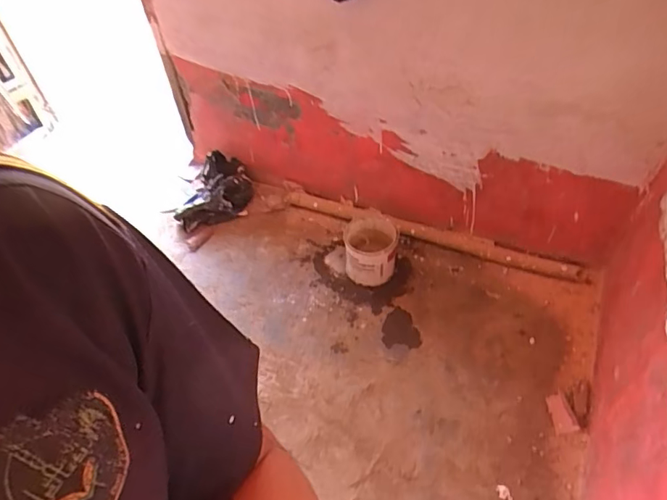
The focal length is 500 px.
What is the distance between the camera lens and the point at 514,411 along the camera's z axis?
158.1 cm

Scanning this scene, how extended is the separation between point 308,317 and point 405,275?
0.407 meters

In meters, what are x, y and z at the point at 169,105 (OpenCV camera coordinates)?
(-0.667, -0.591, 2.119)

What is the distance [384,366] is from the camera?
1680 millimetres

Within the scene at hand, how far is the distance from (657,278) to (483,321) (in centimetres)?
64.1

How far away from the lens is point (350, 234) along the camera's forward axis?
1928mm

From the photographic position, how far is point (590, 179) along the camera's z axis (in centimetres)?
162.1

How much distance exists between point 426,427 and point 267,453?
125.9cm

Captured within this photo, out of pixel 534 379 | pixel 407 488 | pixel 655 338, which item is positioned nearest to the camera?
pixel 655 338

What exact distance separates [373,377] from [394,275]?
455mm

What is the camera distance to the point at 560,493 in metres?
1.394

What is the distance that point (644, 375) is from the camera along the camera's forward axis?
1.183m

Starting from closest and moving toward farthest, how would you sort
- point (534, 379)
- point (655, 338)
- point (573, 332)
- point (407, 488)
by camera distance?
point (655, 338), point (407, 488), point (534, 379), point (573, 332)

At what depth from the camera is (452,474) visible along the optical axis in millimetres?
1461

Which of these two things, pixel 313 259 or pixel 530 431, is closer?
pixel 530 431

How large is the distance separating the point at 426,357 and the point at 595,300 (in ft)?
2.177

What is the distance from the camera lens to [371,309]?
1.812 meters

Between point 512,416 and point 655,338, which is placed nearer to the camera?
point 655,338

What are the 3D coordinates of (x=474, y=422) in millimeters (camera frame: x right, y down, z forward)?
(455, 555, 1596)

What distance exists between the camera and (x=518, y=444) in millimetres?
1512

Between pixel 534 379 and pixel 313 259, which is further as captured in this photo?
pixel 313 259

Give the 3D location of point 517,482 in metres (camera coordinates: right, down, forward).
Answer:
(0.541, 0.686, 1.449)

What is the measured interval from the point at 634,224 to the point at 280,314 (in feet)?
4.171
